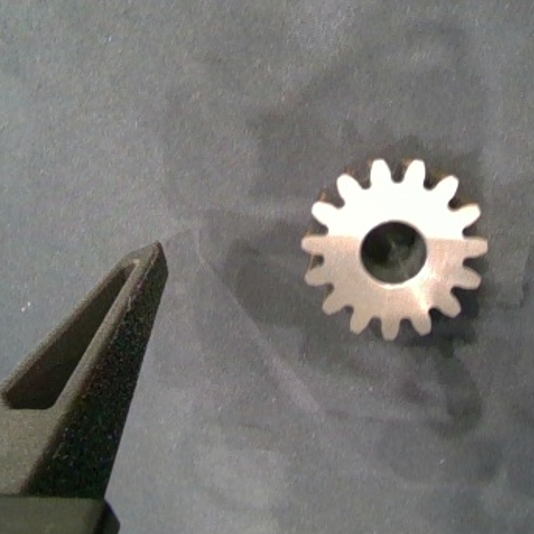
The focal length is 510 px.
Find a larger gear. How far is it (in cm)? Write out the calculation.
Position in the image: (393, 248)
Opposite edges: (304, 249), (486, 249)
Span in the image = 486 - 304 = 182 px
True span ~ 4.4 cm
Distance from the camera = focal length * true span / span in the image = 510 * 4.4 / 182 = 12.3 cm
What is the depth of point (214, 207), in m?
0.14
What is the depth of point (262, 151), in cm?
13.3
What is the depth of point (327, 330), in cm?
14.7
